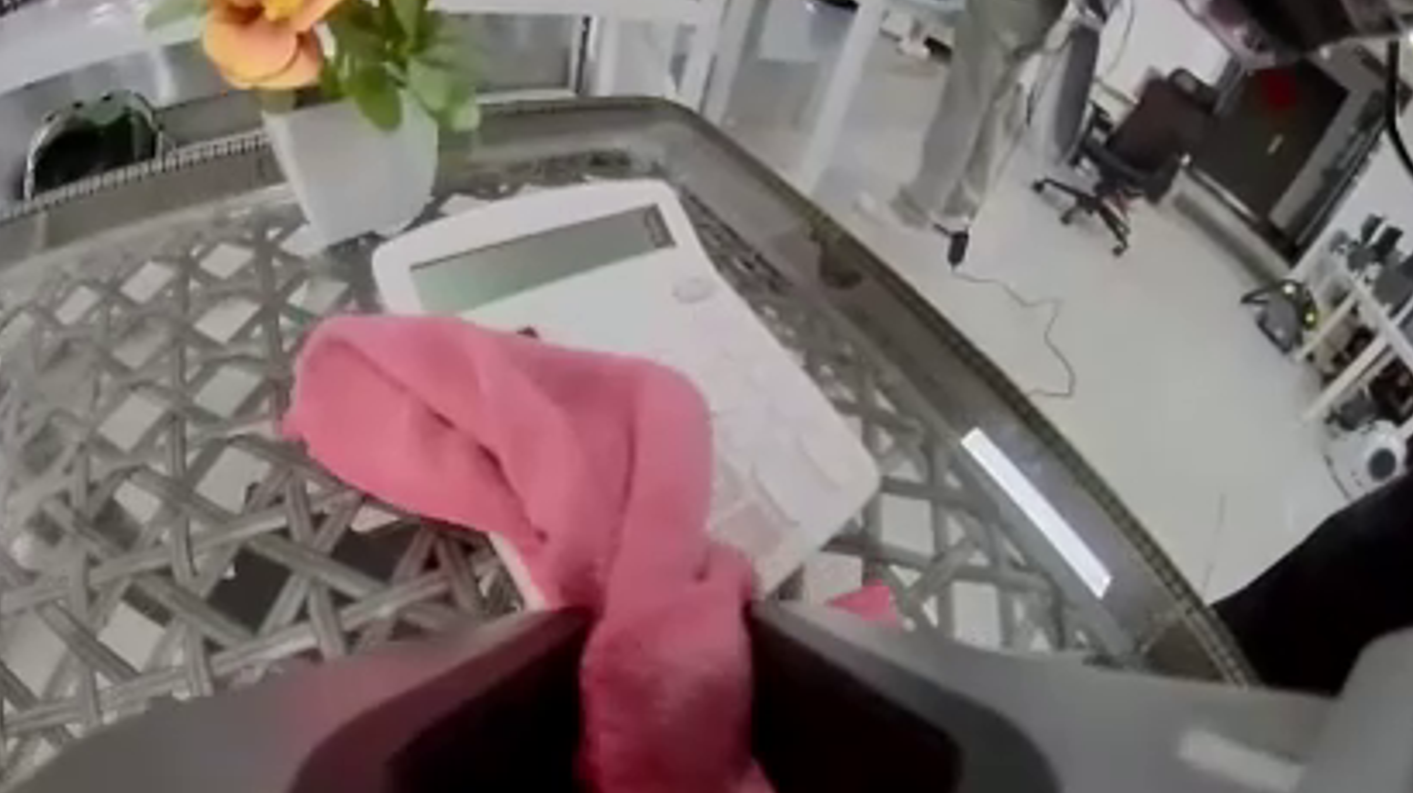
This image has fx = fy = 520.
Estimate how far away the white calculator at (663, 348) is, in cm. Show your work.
Physical size ~ 16.1 cm
Opposite edges: (474, 207), (867, 500)
Size in pixels = sqrt((867 - 474)**2 + (500 - 207)**2) = 490 px
Depth = focal length * physical size / size in pixels = 520 * 16.1 / 490 = 17.1 cm
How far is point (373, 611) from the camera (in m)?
0.131
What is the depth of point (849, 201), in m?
1.875
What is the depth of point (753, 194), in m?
0.325
